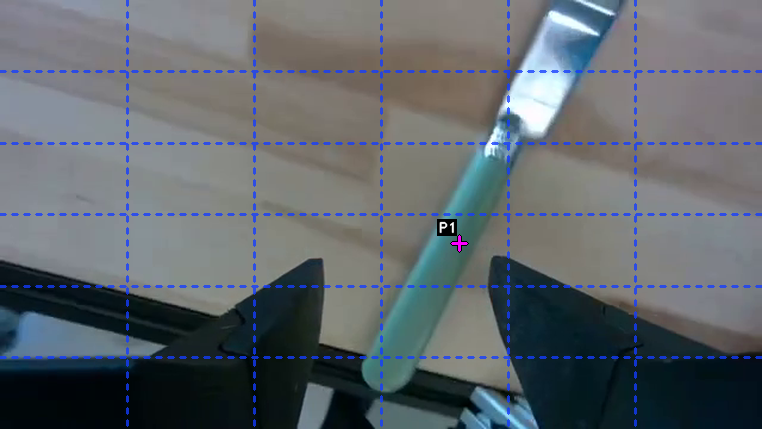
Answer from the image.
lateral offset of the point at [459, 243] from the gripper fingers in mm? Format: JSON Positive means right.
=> {"right_mm": 18}
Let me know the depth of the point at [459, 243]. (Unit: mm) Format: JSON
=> {"value_mm": 143}
